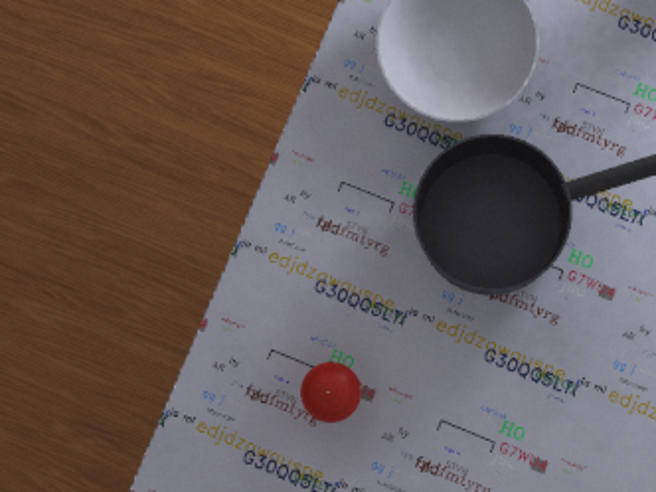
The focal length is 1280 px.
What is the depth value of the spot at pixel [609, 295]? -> 143 centimeters
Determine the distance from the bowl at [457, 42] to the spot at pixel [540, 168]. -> 18 centimeters
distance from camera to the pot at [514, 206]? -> 145 centimeters
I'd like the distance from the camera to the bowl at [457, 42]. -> 148 centimeters
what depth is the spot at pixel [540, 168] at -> 143 centimeters
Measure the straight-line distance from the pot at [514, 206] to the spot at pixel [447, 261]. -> 10 centimeters
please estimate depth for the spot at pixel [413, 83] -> 147 centimeters
